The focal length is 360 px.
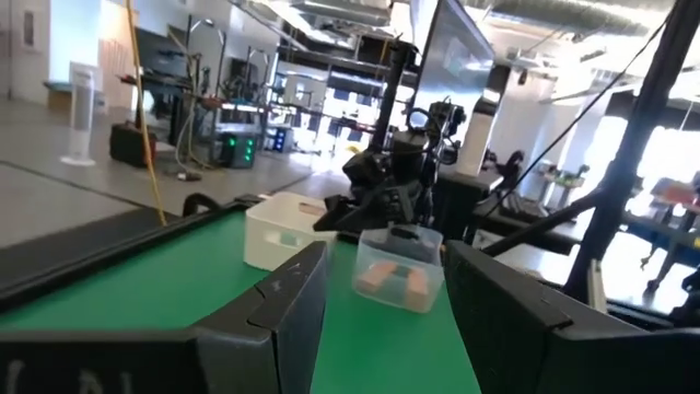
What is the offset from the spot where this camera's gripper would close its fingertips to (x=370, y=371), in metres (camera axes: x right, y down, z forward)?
(0.009, 0.167, 0.274)

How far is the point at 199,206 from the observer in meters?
0.752

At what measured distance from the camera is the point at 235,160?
4894 mm

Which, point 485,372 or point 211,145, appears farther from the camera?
point 211,145

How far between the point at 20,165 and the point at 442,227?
3.828m

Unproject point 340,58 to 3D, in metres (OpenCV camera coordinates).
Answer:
(-0.181, -2.101, 5.244)

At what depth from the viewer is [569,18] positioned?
3.735 m

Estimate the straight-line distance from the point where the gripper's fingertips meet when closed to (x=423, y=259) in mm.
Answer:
608

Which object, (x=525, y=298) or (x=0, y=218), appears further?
(x=0, y=218)

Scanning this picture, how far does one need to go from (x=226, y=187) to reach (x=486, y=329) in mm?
4001

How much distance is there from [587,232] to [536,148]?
186.96 inches

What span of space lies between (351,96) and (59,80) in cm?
426.0

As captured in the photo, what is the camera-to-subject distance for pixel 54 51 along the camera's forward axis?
199.11 inches

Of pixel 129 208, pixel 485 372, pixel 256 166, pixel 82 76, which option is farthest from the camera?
pixel 256 166

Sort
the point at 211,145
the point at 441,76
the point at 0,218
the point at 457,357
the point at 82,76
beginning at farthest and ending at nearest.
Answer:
the point at 211,145 > the point at 82,76 > the point at 0,218 > the point at 441,76 > the point at 457,357

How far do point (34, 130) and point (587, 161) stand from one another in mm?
7016

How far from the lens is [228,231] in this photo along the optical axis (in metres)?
0.663

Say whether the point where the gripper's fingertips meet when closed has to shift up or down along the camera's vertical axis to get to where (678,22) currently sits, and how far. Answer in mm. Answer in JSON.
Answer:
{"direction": "up", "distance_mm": 314}

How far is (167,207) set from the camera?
9.826ft

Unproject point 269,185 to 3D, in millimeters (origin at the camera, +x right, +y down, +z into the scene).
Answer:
(-1017, -180, 4331)

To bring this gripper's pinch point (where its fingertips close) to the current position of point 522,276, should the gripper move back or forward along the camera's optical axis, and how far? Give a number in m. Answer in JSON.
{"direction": "back", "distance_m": 0.030}

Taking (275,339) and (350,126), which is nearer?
(275,339)

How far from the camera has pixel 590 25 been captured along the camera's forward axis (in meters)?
3.714

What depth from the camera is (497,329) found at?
0.244ft

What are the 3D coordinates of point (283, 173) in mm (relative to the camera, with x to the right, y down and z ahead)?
(-977, -379, 5021)

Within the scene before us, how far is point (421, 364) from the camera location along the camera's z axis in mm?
414

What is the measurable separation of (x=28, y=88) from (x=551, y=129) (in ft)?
24.454
